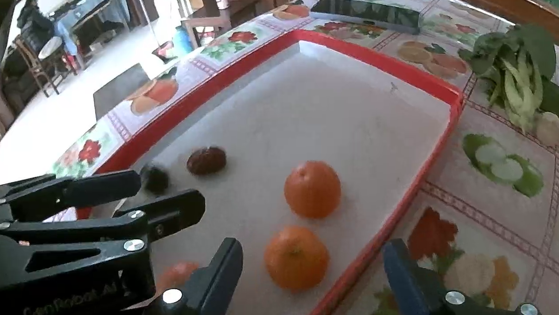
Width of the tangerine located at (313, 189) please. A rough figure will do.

Approximately 34 mm

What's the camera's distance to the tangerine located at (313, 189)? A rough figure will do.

Approximately 156 mm

